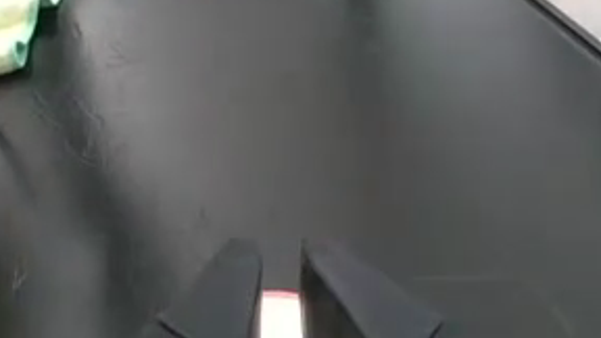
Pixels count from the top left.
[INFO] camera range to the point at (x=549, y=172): 37.3 centimeters
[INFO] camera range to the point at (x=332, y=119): 41.9 centimeters
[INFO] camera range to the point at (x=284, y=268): 34.8 centimeters
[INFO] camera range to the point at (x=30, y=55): 50.8 centimeters
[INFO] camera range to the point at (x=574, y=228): 34.6 centimeters
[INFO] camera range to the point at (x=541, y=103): 40.9 centimeters
